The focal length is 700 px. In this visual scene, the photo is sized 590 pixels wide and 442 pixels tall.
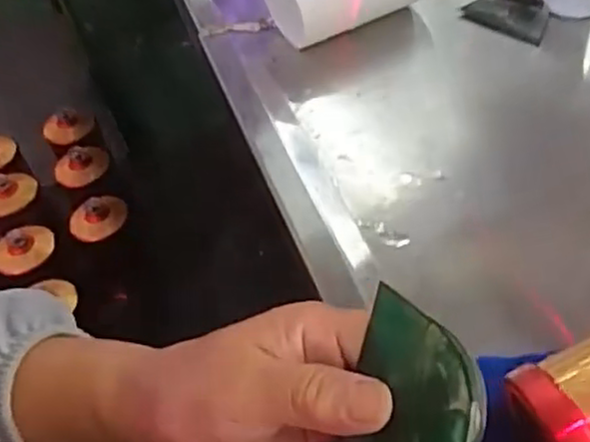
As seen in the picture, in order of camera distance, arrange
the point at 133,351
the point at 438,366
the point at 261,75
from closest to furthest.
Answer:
1. the point at 438,366
2. the point at 133,351
3. the point at 261,75

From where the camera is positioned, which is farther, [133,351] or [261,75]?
[261,75]

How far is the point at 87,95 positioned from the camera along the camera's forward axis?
1.987 metres

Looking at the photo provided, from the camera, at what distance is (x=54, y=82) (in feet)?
6.598

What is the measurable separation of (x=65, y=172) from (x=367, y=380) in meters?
1.012

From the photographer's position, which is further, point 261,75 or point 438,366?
point 261,75

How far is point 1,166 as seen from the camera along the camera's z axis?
1.218 metres

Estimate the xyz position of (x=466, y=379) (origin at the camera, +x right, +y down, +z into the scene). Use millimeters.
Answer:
(59, 54, 233)

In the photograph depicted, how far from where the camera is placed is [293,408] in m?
0.256

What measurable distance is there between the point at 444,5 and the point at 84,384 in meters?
0.503

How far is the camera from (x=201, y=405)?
10.57 inches

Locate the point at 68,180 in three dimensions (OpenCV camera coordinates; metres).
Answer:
(-0.352, -0.064, 1.173)

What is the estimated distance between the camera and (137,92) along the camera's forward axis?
1.953m

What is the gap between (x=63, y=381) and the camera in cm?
33.6

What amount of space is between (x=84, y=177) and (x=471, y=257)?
0.778m

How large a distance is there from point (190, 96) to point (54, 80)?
1.272ft

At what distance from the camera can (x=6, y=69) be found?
206.3 centimetres

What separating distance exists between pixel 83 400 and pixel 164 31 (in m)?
1.691

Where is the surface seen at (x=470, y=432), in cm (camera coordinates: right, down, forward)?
(5.9, 7.1, 22.8)

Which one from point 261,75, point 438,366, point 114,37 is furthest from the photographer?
point 114,37

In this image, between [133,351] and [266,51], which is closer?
[133,351]

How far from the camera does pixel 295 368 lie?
0.266 meters

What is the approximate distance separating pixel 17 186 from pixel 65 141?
118 mm
